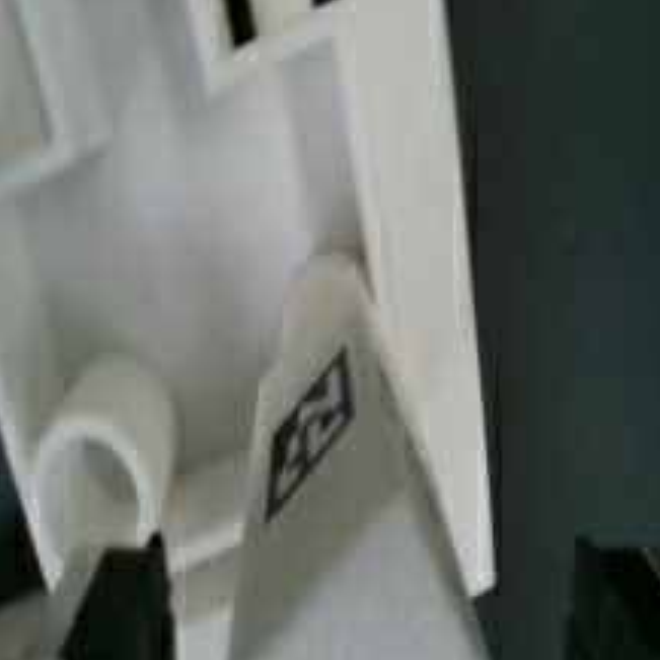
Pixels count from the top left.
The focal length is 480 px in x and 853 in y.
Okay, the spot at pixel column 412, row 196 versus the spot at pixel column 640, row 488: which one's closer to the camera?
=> spot at pixel column 412, row 196
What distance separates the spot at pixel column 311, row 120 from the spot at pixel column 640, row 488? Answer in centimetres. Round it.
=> 14
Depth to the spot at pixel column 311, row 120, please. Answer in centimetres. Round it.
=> 14
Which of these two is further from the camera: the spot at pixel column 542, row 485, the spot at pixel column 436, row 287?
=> spot at pixel column 542, row 485
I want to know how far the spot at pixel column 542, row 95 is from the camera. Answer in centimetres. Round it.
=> 15
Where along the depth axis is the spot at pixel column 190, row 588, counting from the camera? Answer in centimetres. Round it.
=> 15
